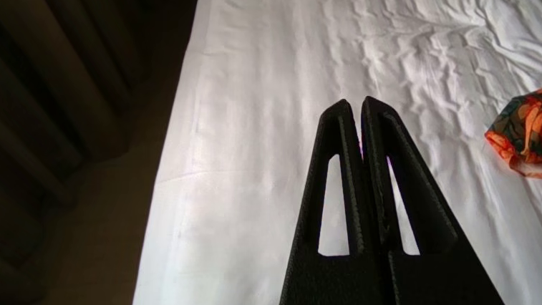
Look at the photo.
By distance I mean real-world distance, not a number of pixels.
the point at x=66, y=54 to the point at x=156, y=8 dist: 41.1 inches
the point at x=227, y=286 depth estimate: 22.5 inches
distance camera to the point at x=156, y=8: 82.3 inches
